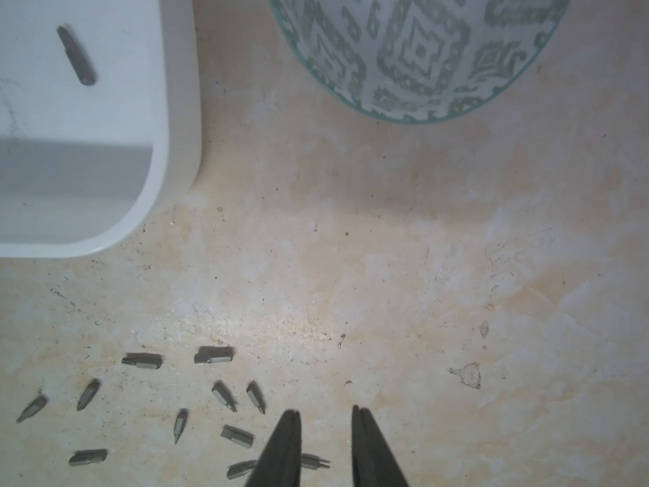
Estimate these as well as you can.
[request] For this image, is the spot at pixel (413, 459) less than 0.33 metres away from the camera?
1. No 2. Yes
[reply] 2
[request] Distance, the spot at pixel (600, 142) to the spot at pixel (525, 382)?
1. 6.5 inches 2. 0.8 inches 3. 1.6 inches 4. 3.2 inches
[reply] 1
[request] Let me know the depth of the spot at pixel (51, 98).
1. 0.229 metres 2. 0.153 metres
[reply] 2
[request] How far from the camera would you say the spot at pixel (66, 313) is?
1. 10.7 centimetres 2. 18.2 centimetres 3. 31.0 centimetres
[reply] 2
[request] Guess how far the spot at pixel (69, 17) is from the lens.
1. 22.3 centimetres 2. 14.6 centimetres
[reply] 2
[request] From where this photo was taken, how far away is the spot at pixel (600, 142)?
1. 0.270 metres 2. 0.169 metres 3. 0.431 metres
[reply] 2
